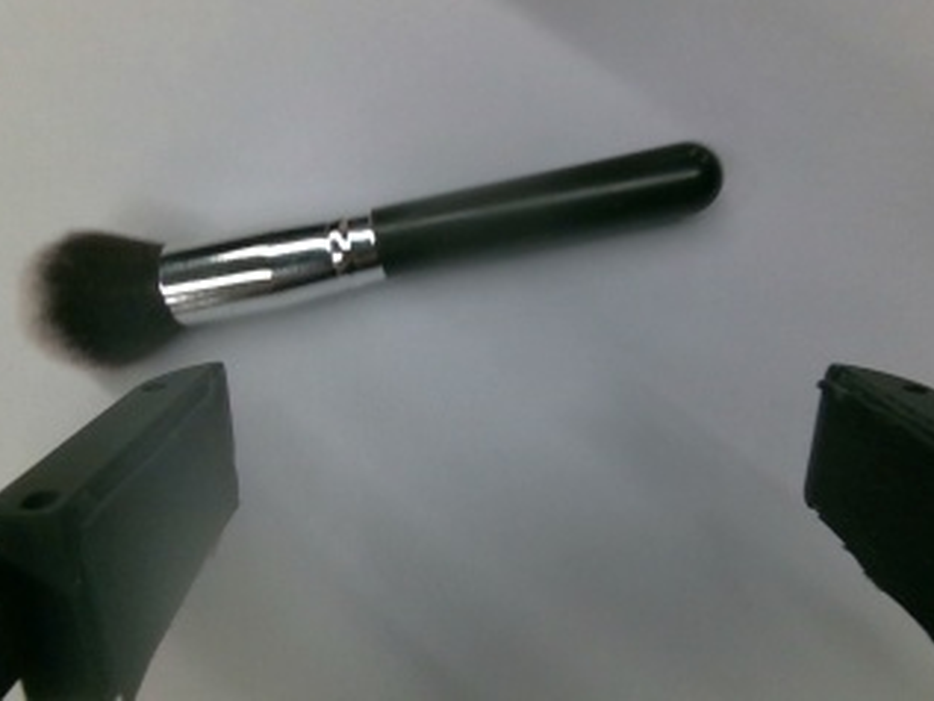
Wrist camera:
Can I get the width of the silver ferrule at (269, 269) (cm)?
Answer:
~1.7 cm
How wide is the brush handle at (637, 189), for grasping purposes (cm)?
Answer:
~1.4 cm
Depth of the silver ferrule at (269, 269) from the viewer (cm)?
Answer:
~14.7 cm
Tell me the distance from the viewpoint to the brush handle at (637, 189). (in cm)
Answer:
~14.1 cm
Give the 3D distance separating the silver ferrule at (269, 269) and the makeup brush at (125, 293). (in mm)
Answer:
~32 mm
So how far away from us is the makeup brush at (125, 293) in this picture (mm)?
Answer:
~143 mm
